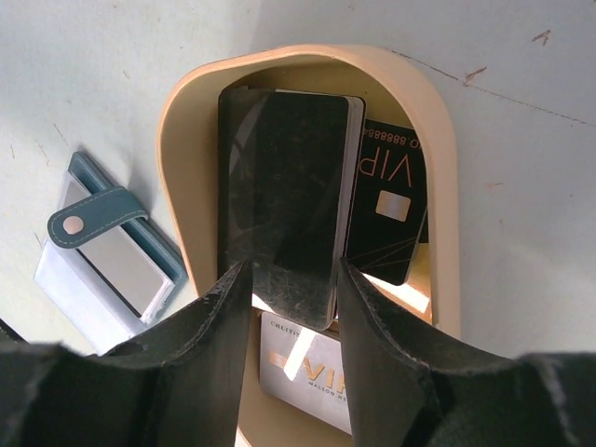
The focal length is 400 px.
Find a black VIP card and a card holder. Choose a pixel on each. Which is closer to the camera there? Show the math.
Black VIP card: at (388, 197), depth ≈ 14.0 cm
Card holder: at (112, 275), depth ≈ 26.3 cm
Comparison: 14.0 < 26.3
Closer to the camera: black VIP card
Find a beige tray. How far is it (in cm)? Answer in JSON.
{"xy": [408, 109], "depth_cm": 10.2}
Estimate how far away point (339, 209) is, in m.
0.139
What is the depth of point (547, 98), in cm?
12.0
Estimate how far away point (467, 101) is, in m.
0.132
